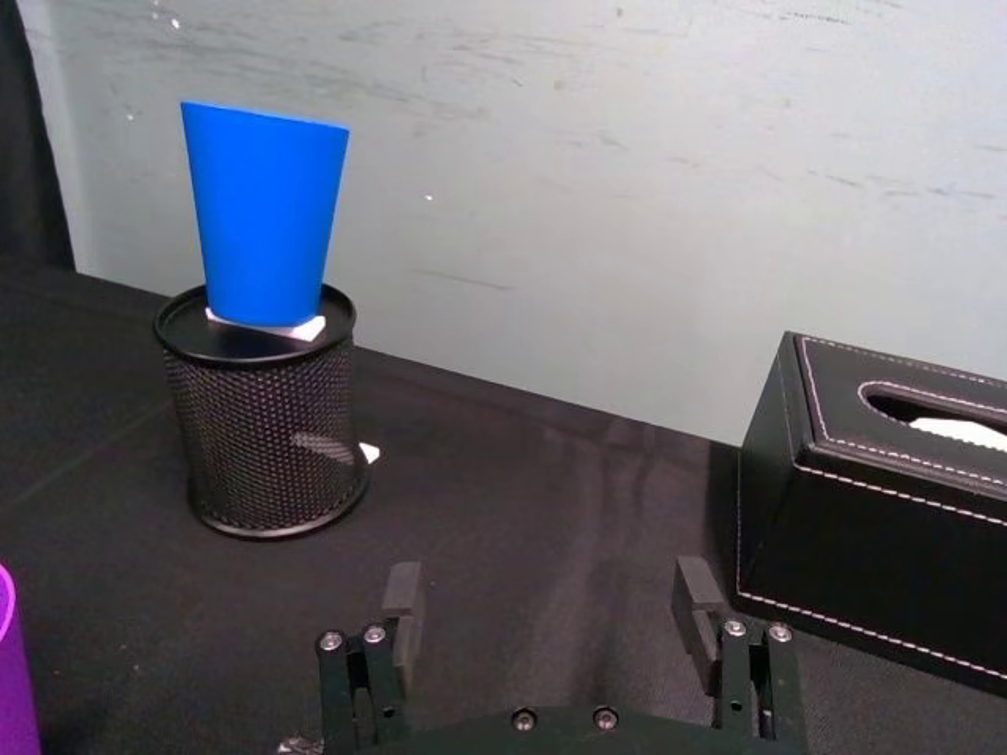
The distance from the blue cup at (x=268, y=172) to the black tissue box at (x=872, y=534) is 10.7 inches.
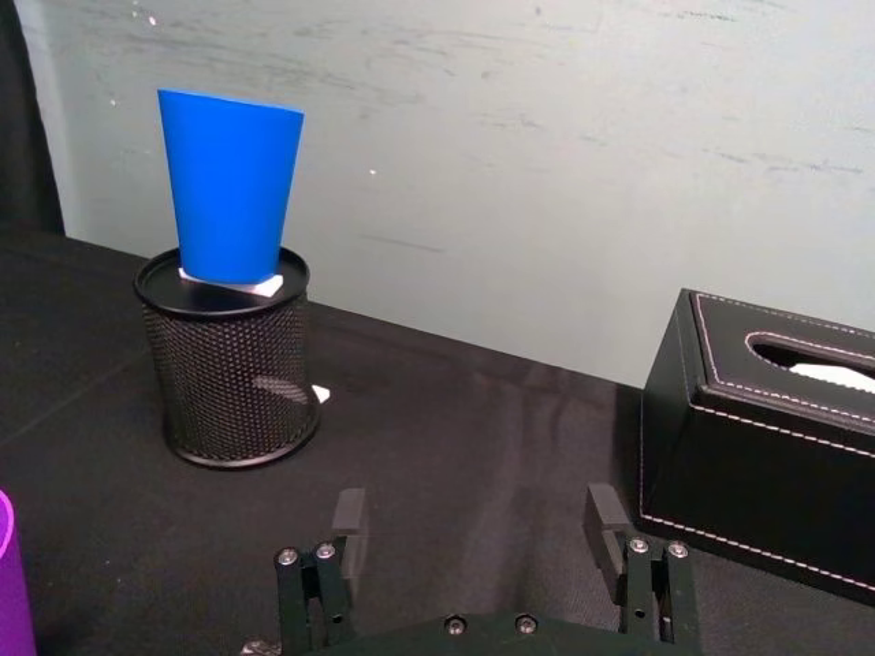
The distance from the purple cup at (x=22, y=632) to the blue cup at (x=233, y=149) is 7.2 inches.
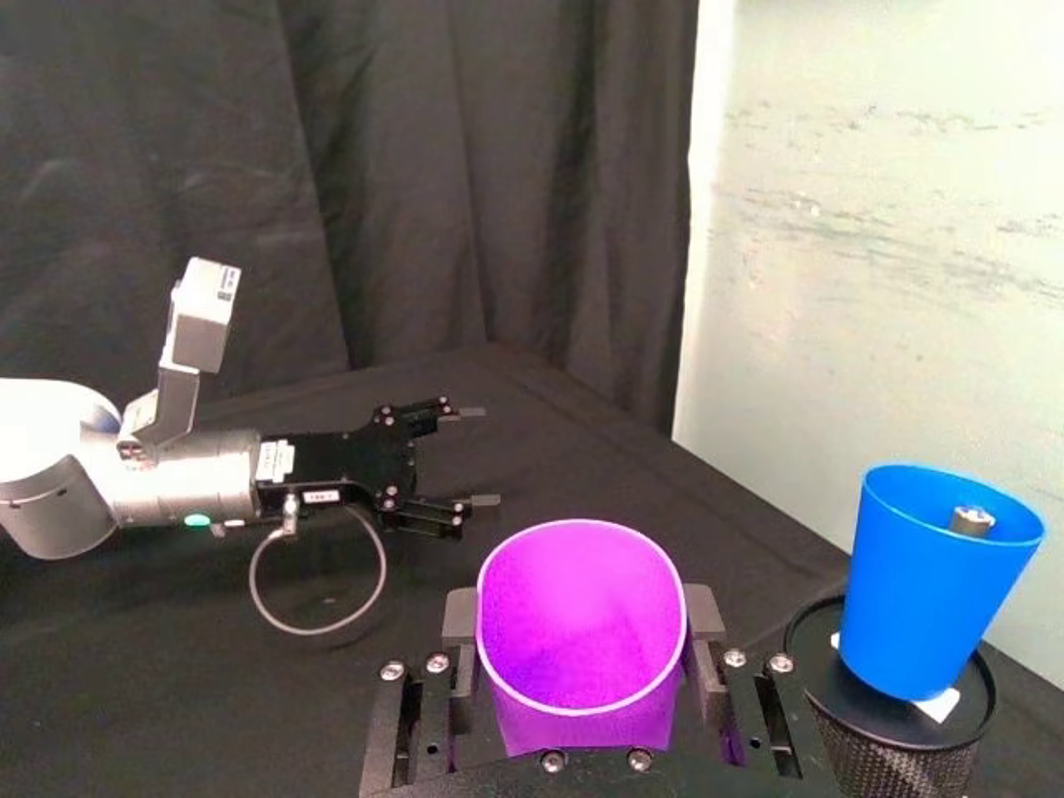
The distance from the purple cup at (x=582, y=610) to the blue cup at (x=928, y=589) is 5.9 inches.
